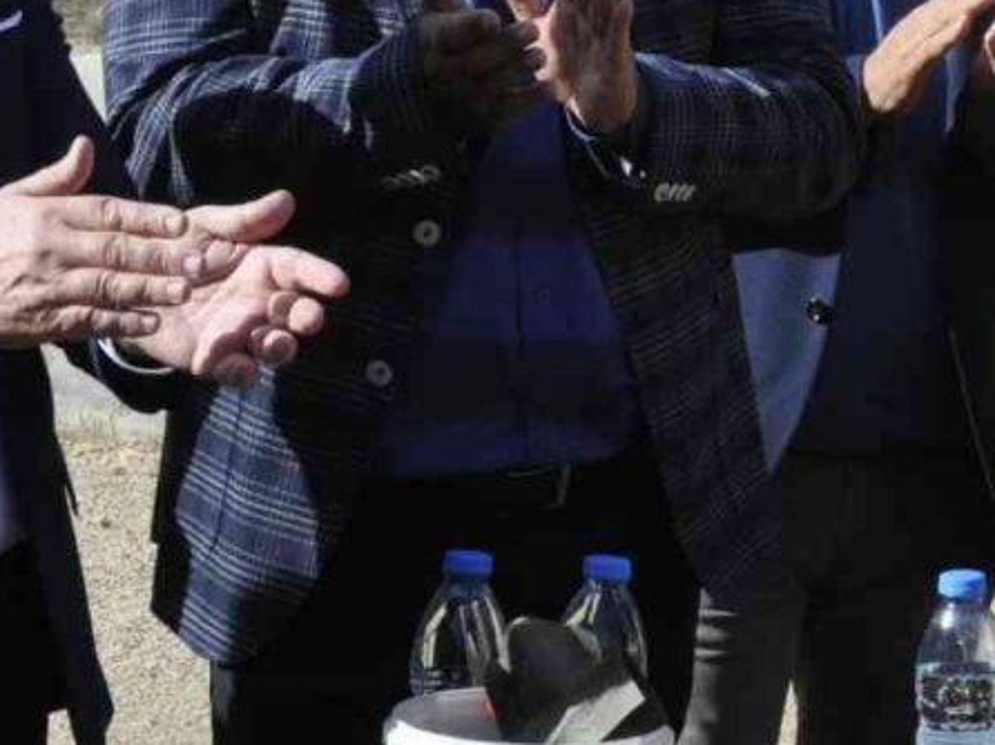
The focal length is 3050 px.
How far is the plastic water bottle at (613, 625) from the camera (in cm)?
275.2
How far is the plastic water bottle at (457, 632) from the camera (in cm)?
275.6
